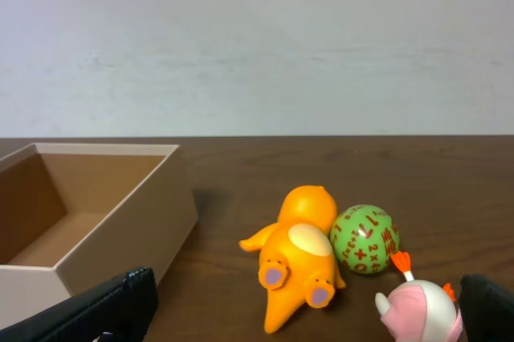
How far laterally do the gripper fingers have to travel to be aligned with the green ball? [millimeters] right: 51 millimetres
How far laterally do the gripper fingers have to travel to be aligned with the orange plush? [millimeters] left: 4 millimetres
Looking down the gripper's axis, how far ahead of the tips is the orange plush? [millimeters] 117 millimetres
